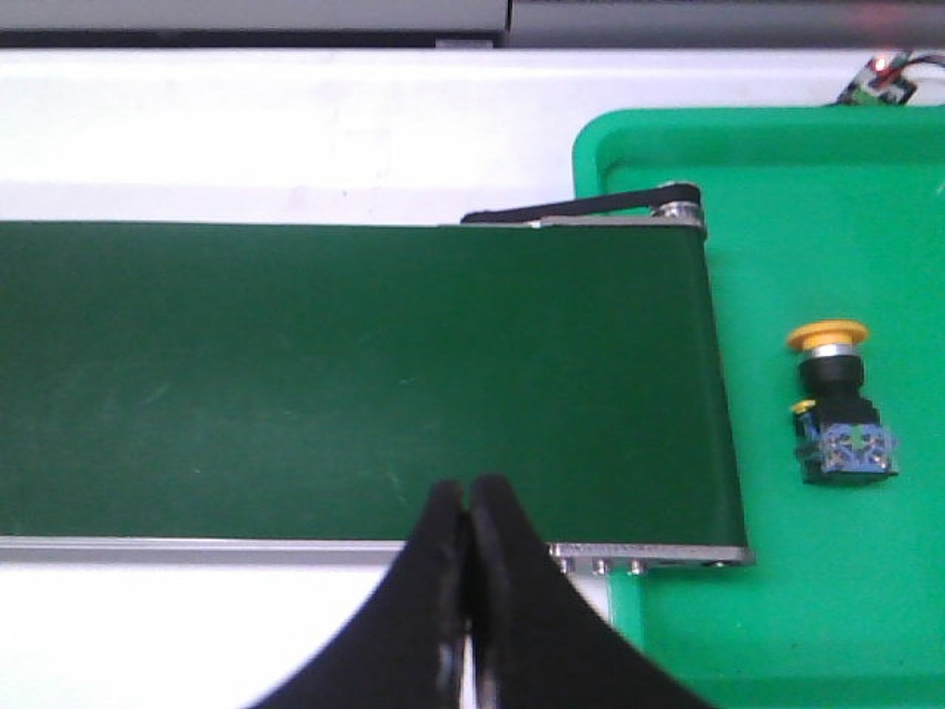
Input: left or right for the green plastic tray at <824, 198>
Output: Right.
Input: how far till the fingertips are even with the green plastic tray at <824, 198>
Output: Approximately 0.336 m.
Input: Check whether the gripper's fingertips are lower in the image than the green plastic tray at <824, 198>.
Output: Yes.
